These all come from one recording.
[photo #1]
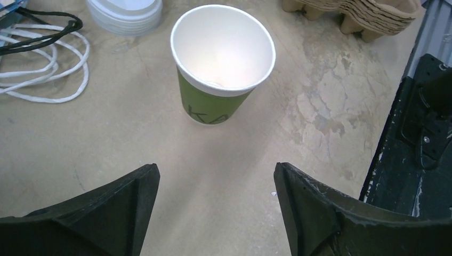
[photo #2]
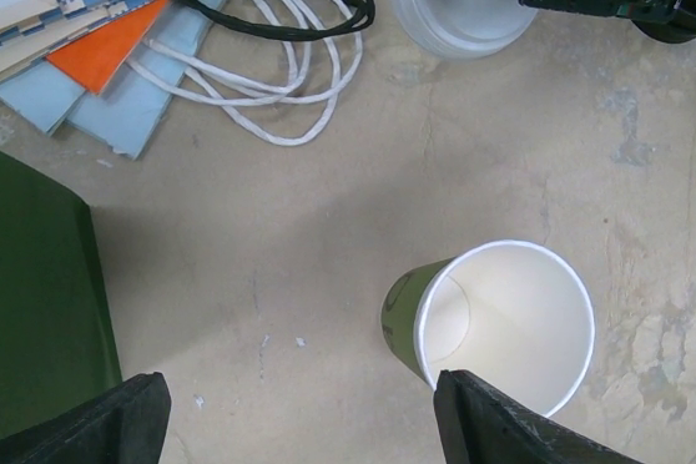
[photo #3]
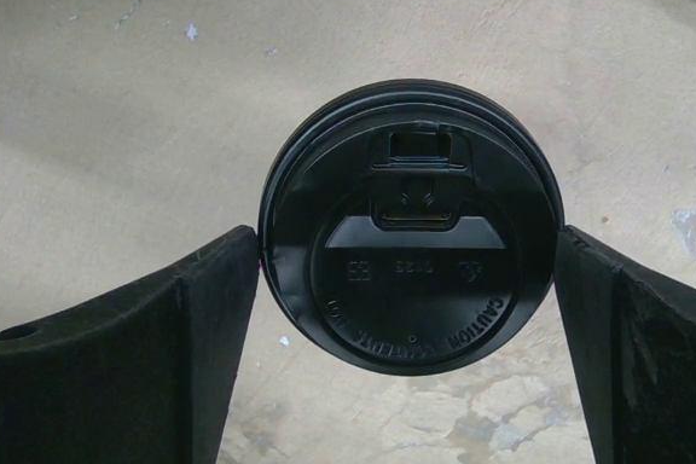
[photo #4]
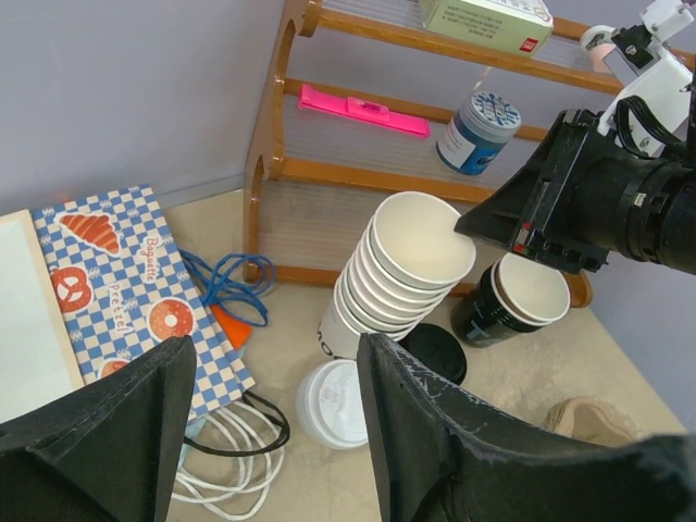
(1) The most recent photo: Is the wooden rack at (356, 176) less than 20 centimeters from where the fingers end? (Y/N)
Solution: N
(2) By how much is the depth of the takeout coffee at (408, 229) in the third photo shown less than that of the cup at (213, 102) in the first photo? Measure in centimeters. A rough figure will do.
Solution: 6 centimeters
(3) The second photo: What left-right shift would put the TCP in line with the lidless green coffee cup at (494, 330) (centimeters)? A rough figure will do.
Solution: right: 11 centimeters
